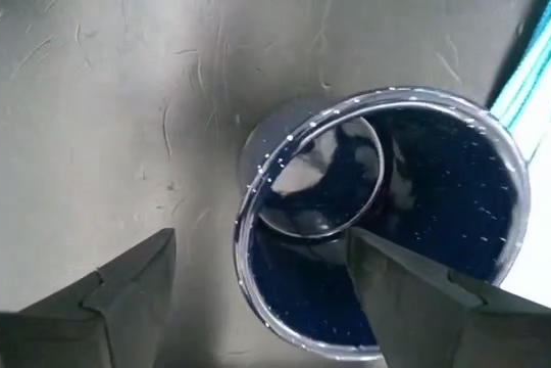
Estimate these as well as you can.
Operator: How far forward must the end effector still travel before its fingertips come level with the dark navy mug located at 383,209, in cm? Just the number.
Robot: 7.6
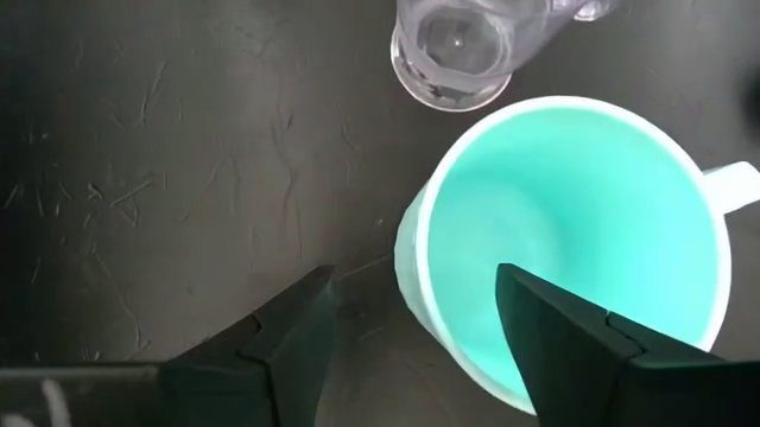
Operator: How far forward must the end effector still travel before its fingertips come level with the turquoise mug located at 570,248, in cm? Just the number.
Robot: 5.8
